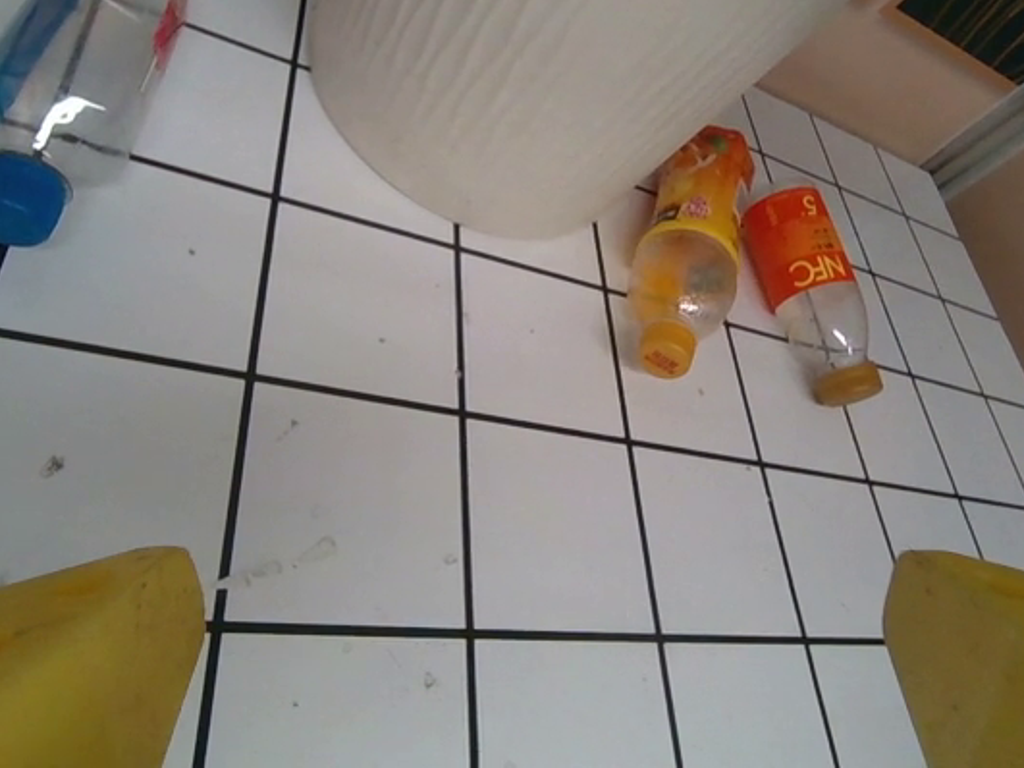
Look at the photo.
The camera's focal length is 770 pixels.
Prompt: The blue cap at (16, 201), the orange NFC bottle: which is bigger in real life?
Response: orange NFC bottle

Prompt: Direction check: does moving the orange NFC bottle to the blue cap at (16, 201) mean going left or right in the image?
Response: left

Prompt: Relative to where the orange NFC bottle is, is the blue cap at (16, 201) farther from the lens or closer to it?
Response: closer

